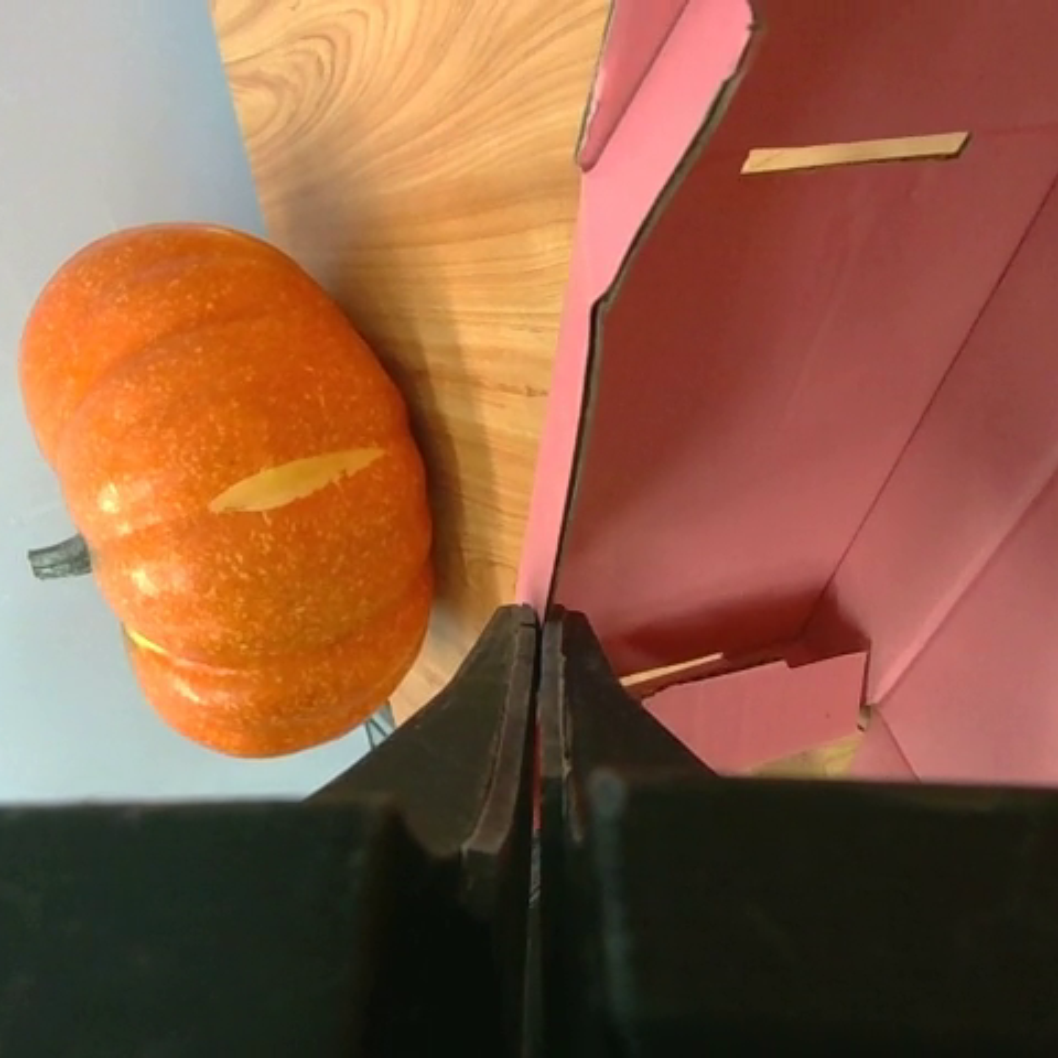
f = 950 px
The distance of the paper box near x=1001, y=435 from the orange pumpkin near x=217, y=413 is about 24.1 cm.
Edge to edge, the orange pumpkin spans 12.5 cm.
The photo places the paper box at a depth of 16.4 cm.
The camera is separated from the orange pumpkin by 31.4 cm.
